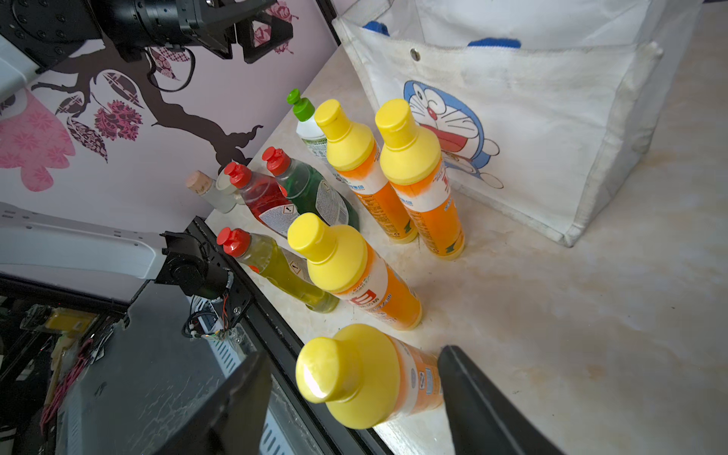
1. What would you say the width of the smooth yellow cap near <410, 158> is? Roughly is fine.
approx. 4 centimeters
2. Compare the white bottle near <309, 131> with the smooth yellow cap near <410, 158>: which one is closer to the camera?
the smooth yellow cap
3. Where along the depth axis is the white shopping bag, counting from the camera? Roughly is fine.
approx. 21 centimeters
